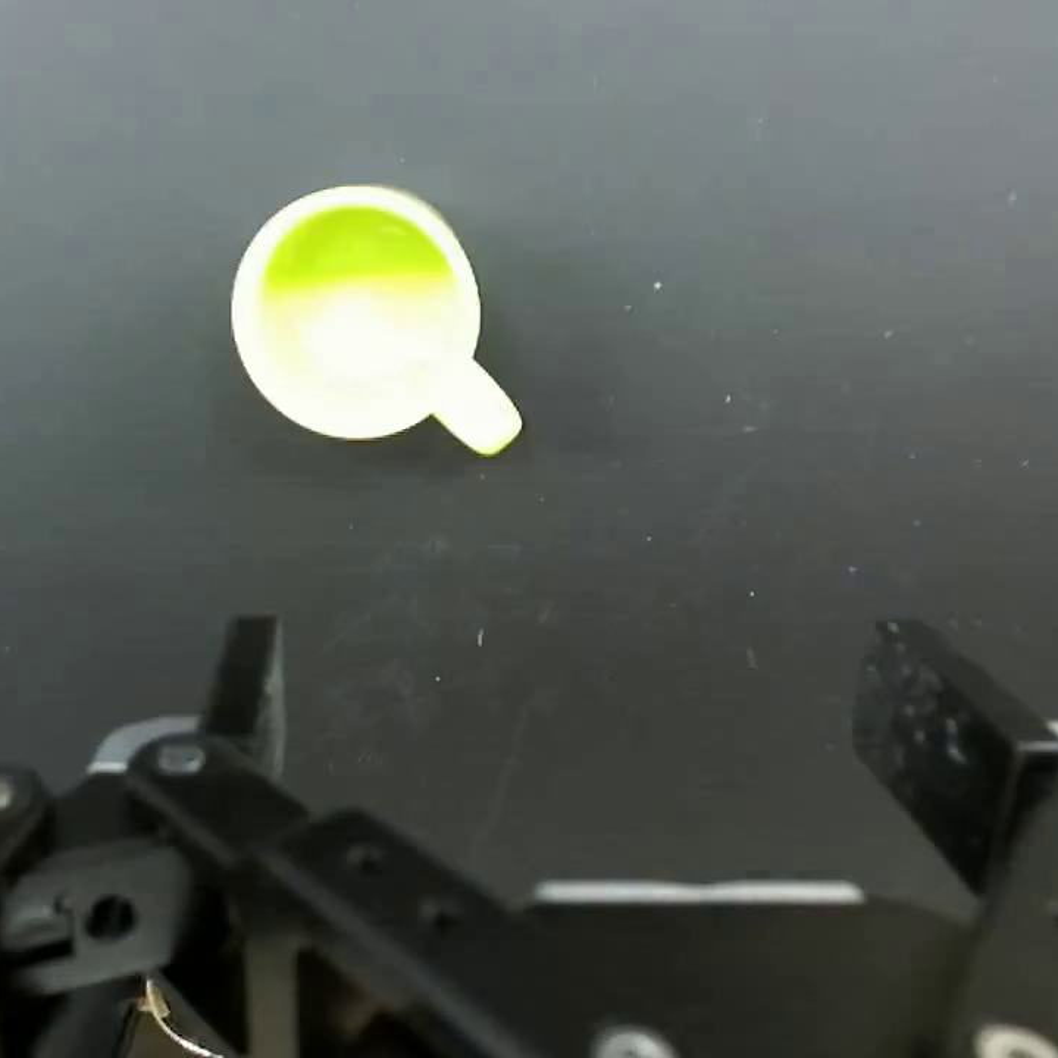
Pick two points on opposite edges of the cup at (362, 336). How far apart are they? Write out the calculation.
Actual size ≈ 8.5 cm
Edge pixels: (248, 373), (479, 299)
Size in pixels = √((479 - 248)² + (373 - 299)²) = 243 px
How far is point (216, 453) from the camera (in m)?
0.493
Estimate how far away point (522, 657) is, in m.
0.523
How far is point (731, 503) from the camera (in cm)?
49.3
